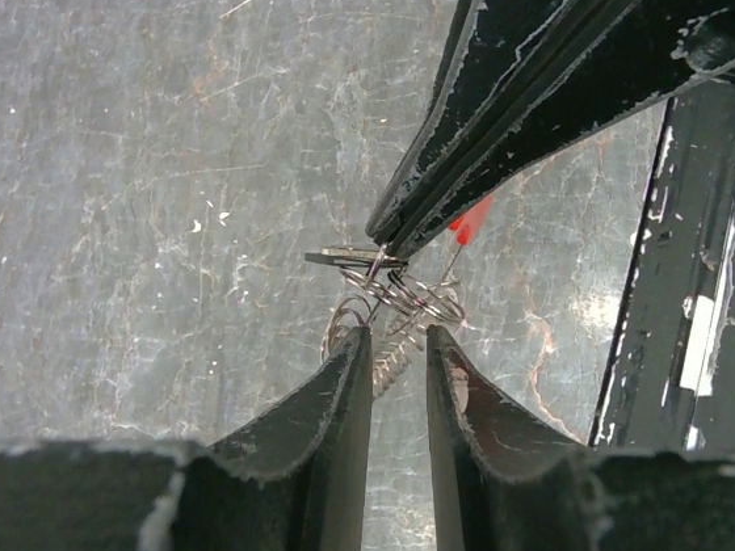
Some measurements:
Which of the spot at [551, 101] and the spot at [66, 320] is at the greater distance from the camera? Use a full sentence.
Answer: Comparing the spot at [66, 320] and the spot at [551, 101], the more distant object is the spot at [66, 320].
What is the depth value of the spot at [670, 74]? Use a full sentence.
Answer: Seen from the camera, the spot at [670, 74] lies at a depth of 7.6 cm.
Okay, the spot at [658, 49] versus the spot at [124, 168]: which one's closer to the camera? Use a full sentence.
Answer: Measured from the camera, the closer of the spot at [658, 49] and the spot at [124, 168] is the spot at [658, 49].
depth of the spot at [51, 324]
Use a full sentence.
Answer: The picture puts the spot at [51, 324] at a depth of 49.2 cm.
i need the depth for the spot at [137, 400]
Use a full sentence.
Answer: The spot at [137, 400] lies at roughly 46.3 cm from the camera.
